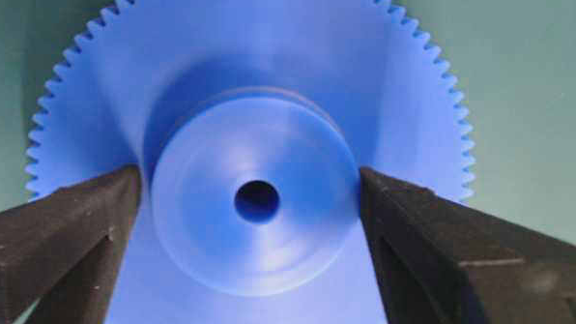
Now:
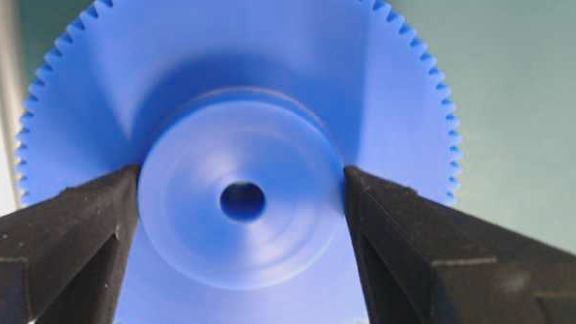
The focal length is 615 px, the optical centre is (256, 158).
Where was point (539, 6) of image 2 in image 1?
out of view
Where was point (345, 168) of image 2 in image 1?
moved
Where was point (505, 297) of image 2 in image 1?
on the gripper
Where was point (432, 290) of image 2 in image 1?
on the gripper
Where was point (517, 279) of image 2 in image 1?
on the gripper
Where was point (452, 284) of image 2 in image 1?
on the gripper
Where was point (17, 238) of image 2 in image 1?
on the gripper
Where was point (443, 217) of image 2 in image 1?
on the gripper
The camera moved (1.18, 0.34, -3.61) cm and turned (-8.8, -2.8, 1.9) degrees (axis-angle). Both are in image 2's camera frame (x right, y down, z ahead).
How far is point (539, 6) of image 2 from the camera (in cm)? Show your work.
Match in image 1: out of view, so can't triangulate
Depth by eye ≈ 20.0 cm
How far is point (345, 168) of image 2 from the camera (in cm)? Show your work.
Match in image 1: it moved, so can't triangulate
Depth by eye ≈ 16.1 cm
